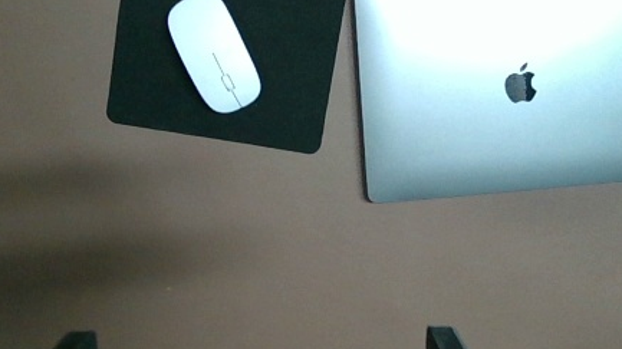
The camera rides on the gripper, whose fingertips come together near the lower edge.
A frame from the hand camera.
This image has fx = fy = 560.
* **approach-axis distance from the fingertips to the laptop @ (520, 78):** 37 cm
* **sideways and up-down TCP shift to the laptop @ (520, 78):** right: 22 cm and up: 8 cm
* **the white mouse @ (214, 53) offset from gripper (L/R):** left: 7 cm
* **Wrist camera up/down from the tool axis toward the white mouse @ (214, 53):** up
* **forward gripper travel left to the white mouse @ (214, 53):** 35 cm
